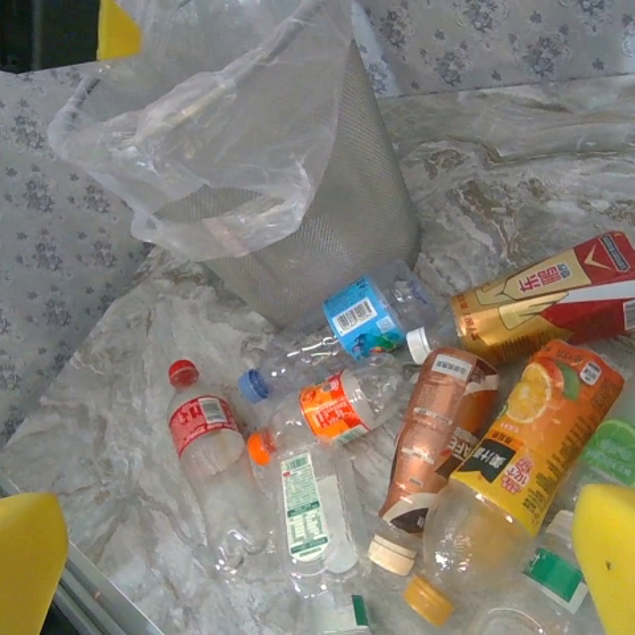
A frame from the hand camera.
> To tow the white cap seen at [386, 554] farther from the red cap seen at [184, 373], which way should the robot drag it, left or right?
right
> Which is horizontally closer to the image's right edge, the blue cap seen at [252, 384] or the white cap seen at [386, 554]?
the white cap
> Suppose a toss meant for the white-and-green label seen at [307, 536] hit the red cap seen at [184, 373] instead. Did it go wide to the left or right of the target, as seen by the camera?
left
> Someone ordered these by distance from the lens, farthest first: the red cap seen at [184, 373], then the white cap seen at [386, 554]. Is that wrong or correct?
correct
